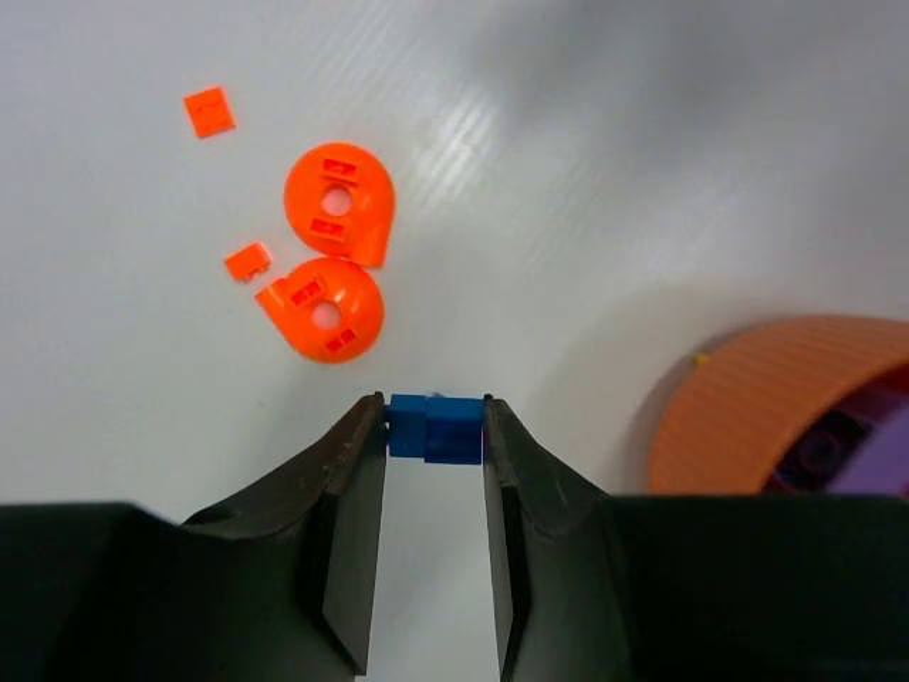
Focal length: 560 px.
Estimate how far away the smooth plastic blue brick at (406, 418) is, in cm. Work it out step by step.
True span ≈ 1.7 cm
Edges: (406, 395), (406, 456)
Span in pixels = 456 − 395 = 61 px
Depth = focal length × true span / span in pixels = 560 × 1.7 / 61 = 15.6 cm
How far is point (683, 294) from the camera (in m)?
0.253
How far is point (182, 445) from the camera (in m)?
0.254
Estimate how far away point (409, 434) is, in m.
0.146
